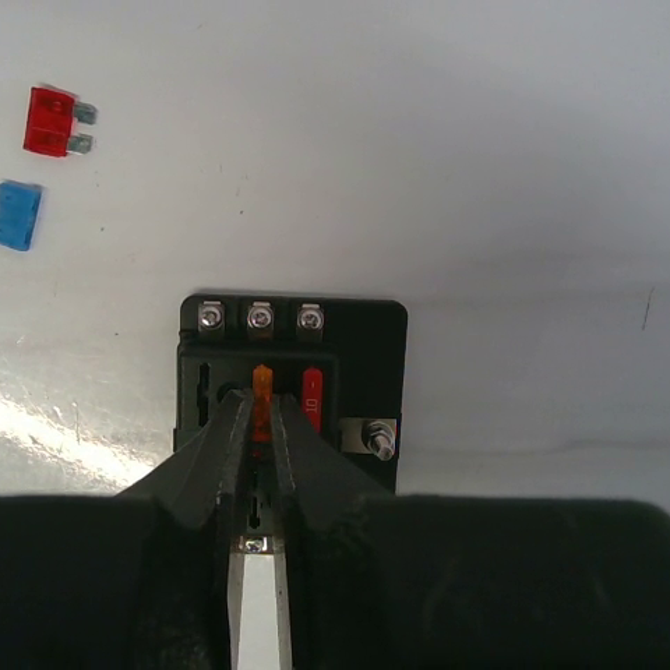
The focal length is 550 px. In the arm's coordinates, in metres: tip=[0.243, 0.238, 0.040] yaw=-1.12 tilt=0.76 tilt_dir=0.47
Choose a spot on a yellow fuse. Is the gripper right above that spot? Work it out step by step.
Yellow fuse: pixel (264, 380)
Where the gripper would land: (252, 394)
Offset right in the image ≈ 0.004 m
Offset up in the image ≈ 0.004 m
Image right, in the arm's axes = (cos(yaw), sin(yaw)) = (cos(-1.12), sin(-1.12)) = (0.436, -0.900)
Image up, in the arm's axes = (-sin(yaw), cos(yaw)) = (0.900, 0.436)
Move = offset right × image right + offset up × image up = 0.004 × (0.436, -0.900) + 0.004 × (0.900, 0.436) = (0.005, -0.002) m
Target = tip + move = (0.243, 0.238) + (0.005, -0.002) = (0.248, 0.236) m
Length of the move = √(0.005² + (-0.002)²) = 0.005 m
Lined up (within 0.02 m)? 0.005 < 0.02, so yes
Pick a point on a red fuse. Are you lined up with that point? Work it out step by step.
Red fuse: pixel (53, 110)
Where the gripper would land: (252, 394)
Offset right in the image ≈ -0.060 m
Offset up in the image ≈ 0.085 m
Image right, in the arm's axes = (cos(yaw), sin(yaw)) = (cos(-1.12), sin(-1.12)) = (0.436, -0.900)
Image up, in the arm's axes = (-sin(yaw), cos(yaw)) = (0.900, 0.436)
Move = offset right × image right + offset up × image up = -0.060 × (0.436, -0.900) + 0.085 × (0.900, 0.436) = (0.050, 0.091) m
Target = tip + move = (0.243, 0.238) + (0.050, 0.091) = (0.293, 0.329) m
Length of the move = √(0.050² + 0.091²) = 0.104 m
Lined up (within 0.02 m)? 0.104 ≥ 0.02, so no
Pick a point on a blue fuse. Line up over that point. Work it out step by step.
Blue fuse: pixel (10, 222)
Where the gripper would land: (252, 394)
Offset right in the image ≈ -0.075 m
Offset up in the image ≈ 0.051 m
Image right, in the arm's axes = (cos(yaw), sin(yaw)) = (cos(-1.12), sin(-1.12)) = (0.436, -0.900)
Image up, in the arm's axes = (-sin(yaw), cos(yaw)) = (0.900, 0.436)
Move = offset right × image right + offset up × image up = -0.075 × (0.436, -0.900) + 0.051 × (0.900, 0.436) = (0.013, 0.090) m
Target = tip + move = (0.243, 0.238) + (0.013, 0.090) = (0.256, 0.328) m
Length of the move = √(0.013² + 0.090²) = 0.091 m
Lined up to begin with (within 0.02 m)? 0.091 ≥ 0.02, so no
